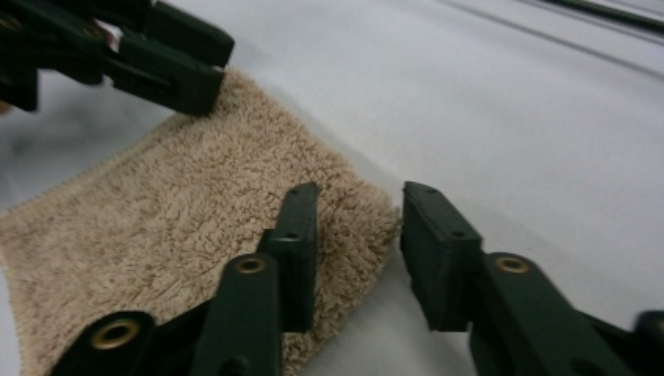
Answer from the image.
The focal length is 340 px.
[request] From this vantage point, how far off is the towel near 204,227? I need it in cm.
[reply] Close to 11.9 cm.
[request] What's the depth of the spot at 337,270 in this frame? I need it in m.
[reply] The camera is 0.099 m from the spot at 337,270.
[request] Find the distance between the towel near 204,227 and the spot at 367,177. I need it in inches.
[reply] Somewhere around 2.6 in.
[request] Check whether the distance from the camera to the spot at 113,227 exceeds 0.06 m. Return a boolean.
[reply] True
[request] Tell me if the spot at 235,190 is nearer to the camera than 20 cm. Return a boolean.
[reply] True
